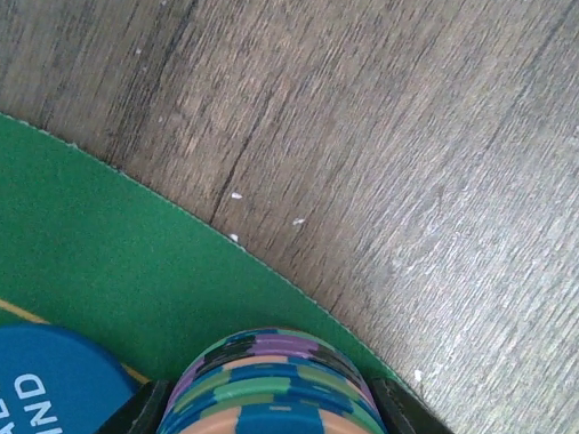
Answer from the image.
The estimated depth of pixel x=215, y=170 from the camera is 88 mm.
Looking through the camera, pixel x=94, y=299 is about 89 mm away.
When pixel x=287, y=404 and pixel x=359, y=73 are compared by camera distance, the farther is pixel x=359, y=73.
The picture puts pixel x=339, y=283 at a depth of 92 mm.
Pixel x=525, y=146 sits 89 mm from the camera.
The real-world distance between pixel x=2, y=171 and pixel x=287, y=404 is approximately 70 mm.
